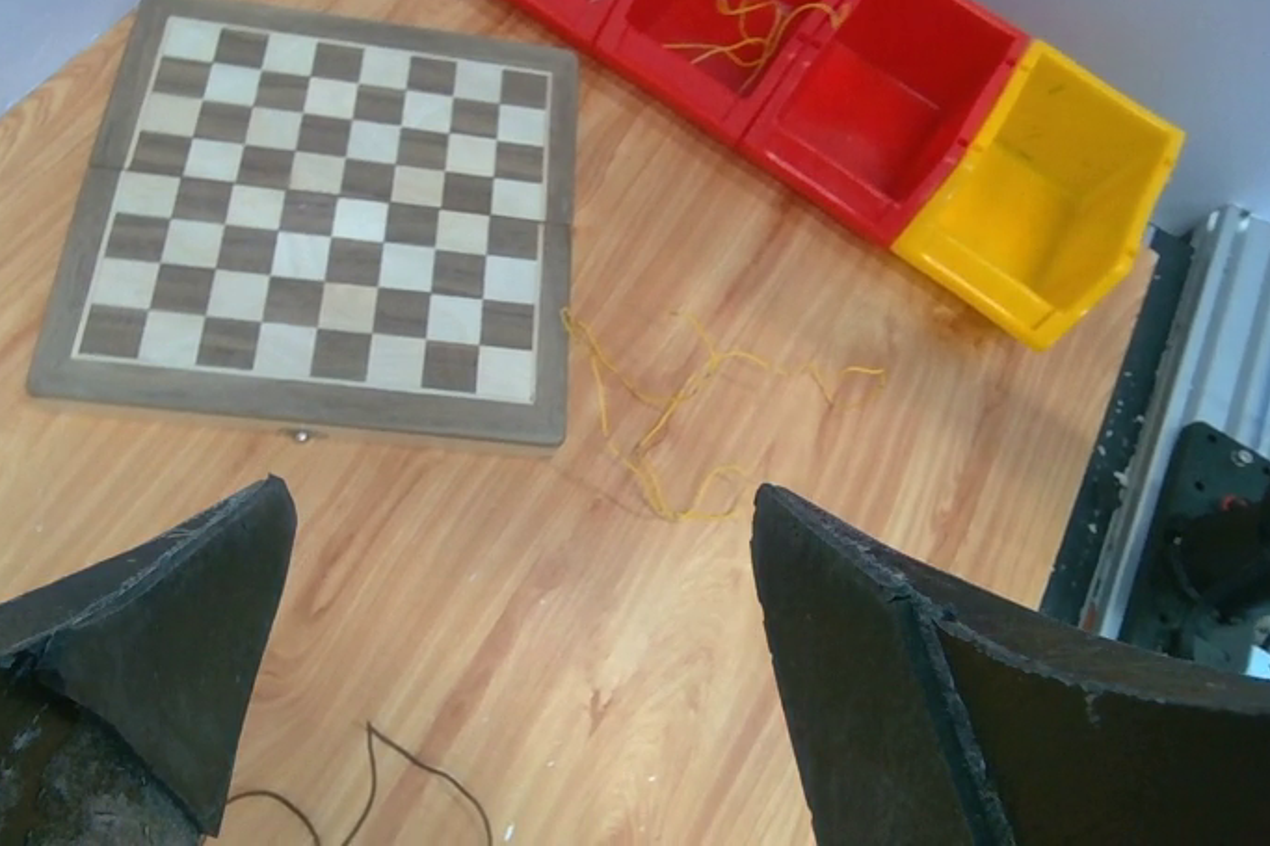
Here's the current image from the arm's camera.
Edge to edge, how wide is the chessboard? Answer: The chessboard has a width of 0.288 m.
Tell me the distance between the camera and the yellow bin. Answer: Measured from the camera, the yellow bin is 0.587 m away.
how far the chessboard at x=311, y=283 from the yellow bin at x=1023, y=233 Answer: A string stretched from the chessboard at x=311, y=283 to the yellow bin at x=1023, y=233 would measure 0.508 m.
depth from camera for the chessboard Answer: The distance from the camera to the chessboard is 0.463 m.
